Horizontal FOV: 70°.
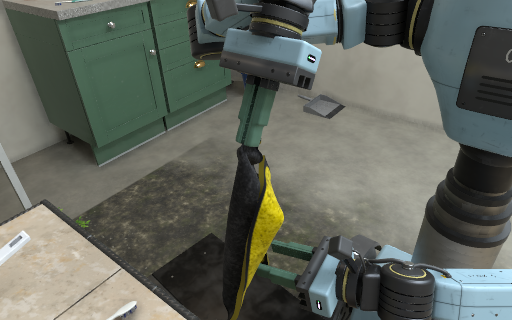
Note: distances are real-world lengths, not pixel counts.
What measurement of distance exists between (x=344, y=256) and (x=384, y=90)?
2.212 m

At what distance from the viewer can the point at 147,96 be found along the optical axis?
2.165 m

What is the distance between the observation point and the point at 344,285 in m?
0.502

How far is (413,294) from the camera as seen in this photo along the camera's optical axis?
1.491 feet

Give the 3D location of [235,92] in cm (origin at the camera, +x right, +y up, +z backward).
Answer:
(-16.7, 55.1, -296.4)

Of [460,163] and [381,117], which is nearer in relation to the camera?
[460,163]

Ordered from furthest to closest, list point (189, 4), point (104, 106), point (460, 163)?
point (189, 4), point (104, 106), point (460, 163)

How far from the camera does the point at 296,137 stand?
2325 millimetres

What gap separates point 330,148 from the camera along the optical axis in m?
2.201

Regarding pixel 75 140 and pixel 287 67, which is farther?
pixel 75 140

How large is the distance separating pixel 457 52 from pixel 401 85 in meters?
1.949

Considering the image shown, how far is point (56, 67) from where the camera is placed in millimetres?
1858

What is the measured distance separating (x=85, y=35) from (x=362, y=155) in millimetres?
1602

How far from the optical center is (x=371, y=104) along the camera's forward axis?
2567mm

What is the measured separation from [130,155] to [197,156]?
1.367 feet

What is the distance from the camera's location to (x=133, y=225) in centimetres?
170.2

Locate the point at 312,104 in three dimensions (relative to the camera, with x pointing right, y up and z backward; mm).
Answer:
(421, 413, -2706)

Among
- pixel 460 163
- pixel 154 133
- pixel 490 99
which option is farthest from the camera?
pixel 154 133

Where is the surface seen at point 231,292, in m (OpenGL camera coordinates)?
(-0.039, -0.209, -0.573)

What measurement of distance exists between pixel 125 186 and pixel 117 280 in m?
1.416

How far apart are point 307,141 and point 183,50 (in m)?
0.962

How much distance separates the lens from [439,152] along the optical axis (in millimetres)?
2121

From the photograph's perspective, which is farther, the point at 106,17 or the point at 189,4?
the point at 189,4
